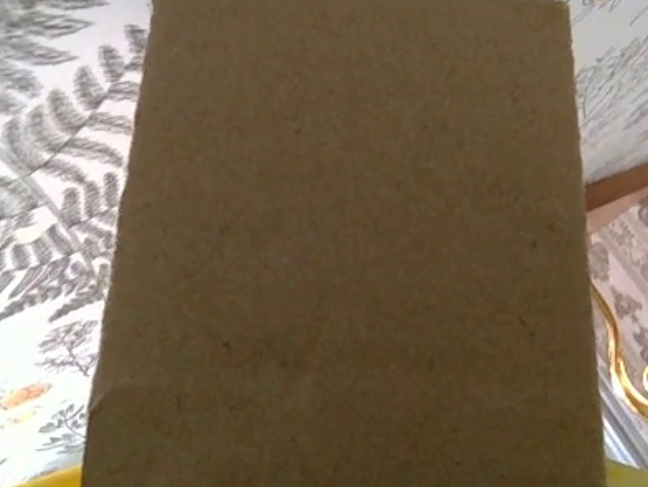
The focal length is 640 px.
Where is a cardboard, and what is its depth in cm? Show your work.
Position in the image: (347, 423)
Edges: (106, 312), (589, 312)
Size in pixels = 589 - 106 = 483 px
Actual size: about 4.6 cm
Depth = focal length * actual size / size in pixels = 640 * 4.6 / 483 = 6.1 cm
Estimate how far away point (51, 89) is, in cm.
9.8
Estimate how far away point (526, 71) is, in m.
0.066
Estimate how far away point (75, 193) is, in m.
0.126
